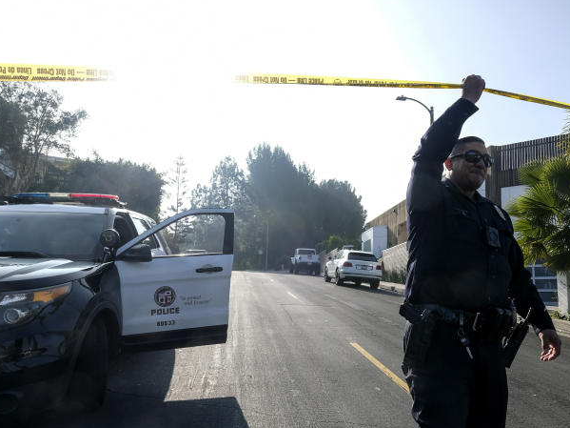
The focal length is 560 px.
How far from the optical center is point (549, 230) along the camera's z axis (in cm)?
1242

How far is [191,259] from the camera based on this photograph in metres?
5.44

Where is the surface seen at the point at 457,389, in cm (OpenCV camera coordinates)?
(73, 74, 231)

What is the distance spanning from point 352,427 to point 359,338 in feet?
15.5

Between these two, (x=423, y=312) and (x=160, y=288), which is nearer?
(x=423, y=312)

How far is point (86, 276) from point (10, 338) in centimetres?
91

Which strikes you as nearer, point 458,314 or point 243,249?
point 458,314

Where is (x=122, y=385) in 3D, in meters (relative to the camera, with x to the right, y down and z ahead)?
(-1.62, 1.70, 5.49)

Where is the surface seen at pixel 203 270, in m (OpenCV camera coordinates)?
(-0.80, 0.55, 5.44)

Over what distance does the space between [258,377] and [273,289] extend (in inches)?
589

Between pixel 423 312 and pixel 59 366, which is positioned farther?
pixel 59 366

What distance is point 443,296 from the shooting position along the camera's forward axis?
2.48 meters

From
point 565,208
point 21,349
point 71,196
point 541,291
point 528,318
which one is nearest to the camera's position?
point 528,318

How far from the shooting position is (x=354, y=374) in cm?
626

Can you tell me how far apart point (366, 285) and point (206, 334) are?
77.1ft

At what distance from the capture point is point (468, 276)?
8.16 ft

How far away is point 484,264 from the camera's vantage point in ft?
8.31

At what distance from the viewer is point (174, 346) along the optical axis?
529cm

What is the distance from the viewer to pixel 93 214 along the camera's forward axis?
5609 mm

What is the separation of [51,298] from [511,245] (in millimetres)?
2921

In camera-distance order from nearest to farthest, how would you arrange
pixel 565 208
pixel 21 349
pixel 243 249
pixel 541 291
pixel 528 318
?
pixel 528 318
pixel 21 349
pixel 565 208
pixel 541 291
pixel 243 249

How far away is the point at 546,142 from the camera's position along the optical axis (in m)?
21.4

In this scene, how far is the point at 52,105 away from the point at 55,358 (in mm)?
32761
